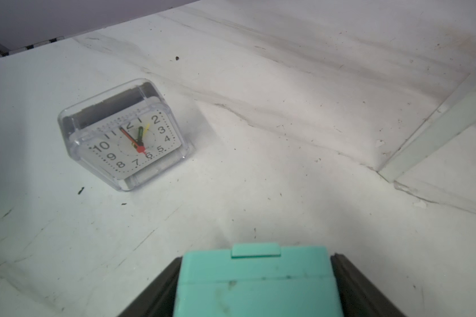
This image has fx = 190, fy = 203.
Operator: What is the lateral distance, with direction, from the gripper tips to the mint green clock @ [256, 295]? (Unit: centimetres)
Robot: left: 0.1 centimeters
Operator: What is the distance between the camera and the mint green clock @ [256, 295]? (Unit: centimetres)
Robot: 6.7 centimeters
